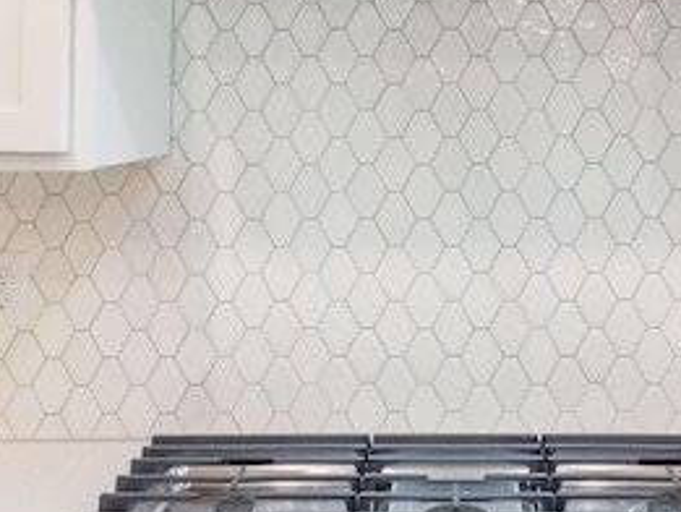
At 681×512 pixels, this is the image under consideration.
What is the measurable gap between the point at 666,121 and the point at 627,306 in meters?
0.30

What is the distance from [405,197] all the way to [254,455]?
45 cm

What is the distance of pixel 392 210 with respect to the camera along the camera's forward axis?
1.51 m

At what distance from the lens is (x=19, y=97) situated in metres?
1.19

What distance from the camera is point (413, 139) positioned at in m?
1.50

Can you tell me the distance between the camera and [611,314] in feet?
4.85

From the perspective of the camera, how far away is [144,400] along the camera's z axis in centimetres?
158

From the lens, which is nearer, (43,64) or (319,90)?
(43,64)

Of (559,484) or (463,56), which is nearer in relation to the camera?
(559,484)

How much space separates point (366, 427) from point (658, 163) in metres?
0.62

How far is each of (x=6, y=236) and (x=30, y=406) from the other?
27 cm

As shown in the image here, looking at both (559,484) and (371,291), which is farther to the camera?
(371,291)

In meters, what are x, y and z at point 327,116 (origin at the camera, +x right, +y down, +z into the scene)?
(-0.02, -0.22, 1.51)

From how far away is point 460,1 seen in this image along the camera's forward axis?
4.83ft

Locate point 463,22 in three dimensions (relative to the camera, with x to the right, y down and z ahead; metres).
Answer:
(0.20, -0.37, 1.47)

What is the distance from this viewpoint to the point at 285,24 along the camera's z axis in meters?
1.51

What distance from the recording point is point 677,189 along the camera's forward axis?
145 centimetres

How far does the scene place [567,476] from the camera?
121cm

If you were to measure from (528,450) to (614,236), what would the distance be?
1.20 ft

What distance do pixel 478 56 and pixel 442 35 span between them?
0.07 m

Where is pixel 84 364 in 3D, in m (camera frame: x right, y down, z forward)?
(-0.40, 0.17, 1.59)
